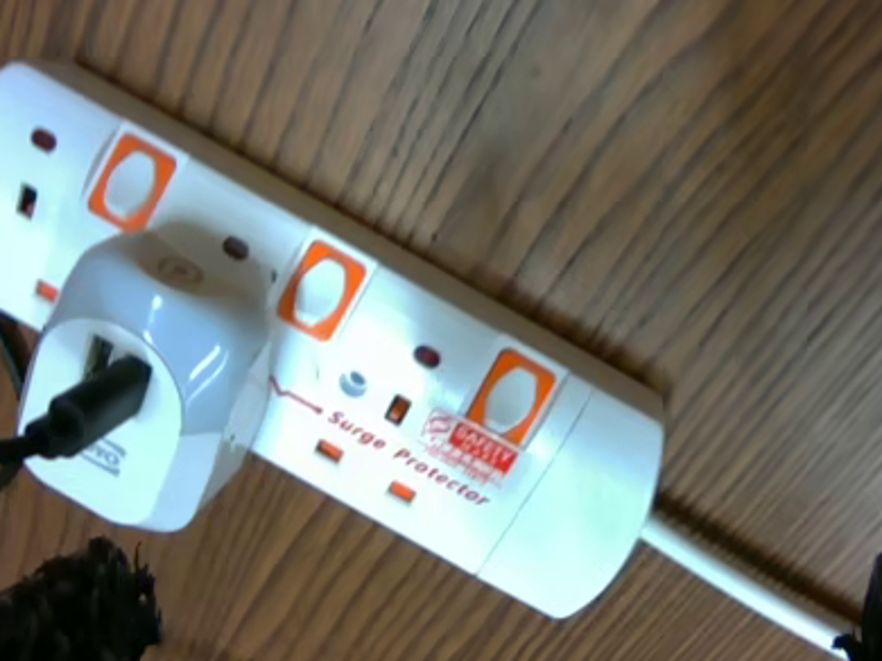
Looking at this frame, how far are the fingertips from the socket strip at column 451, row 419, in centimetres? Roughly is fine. 9 cm
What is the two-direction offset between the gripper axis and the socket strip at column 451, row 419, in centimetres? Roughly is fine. 2 cm to the left, 3 cm down
